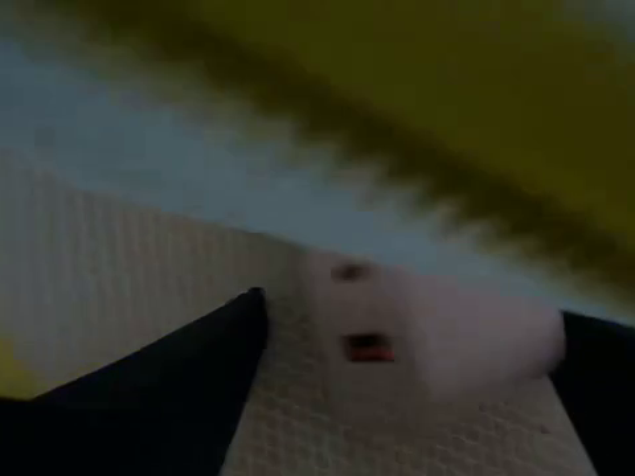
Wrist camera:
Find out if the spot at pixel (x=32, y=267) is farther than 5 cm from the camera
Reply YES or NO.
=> YES
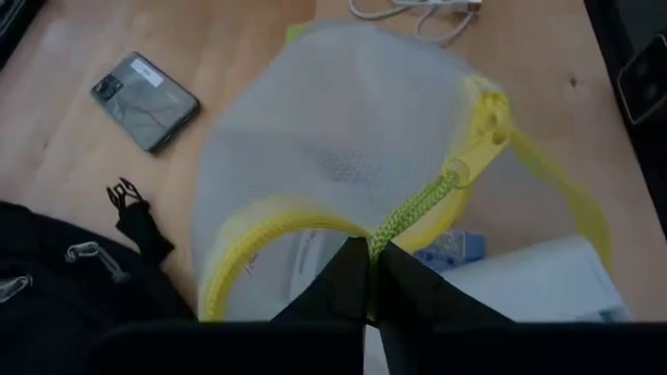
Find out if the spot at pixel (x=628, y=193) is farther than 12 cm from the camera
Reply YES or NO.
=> YES
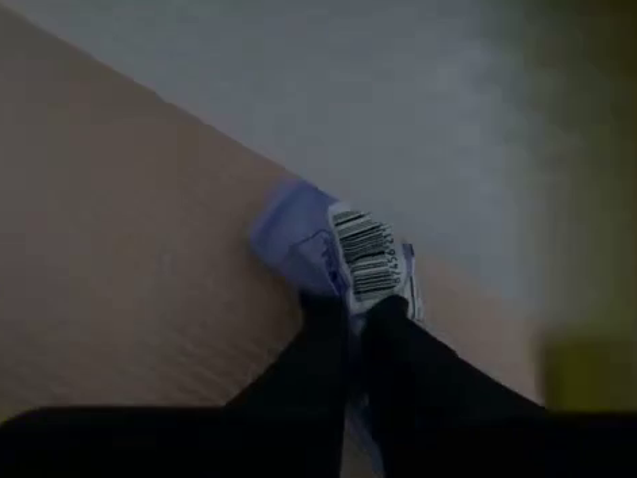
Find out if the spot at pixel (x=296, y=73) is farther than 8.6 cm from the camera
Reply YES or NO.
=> YES
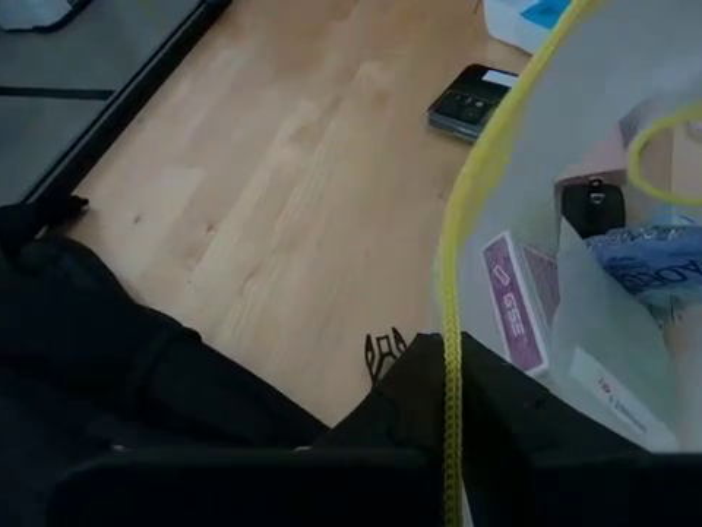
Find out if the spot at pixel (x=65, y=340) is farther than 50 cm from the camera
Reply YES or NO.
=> NO
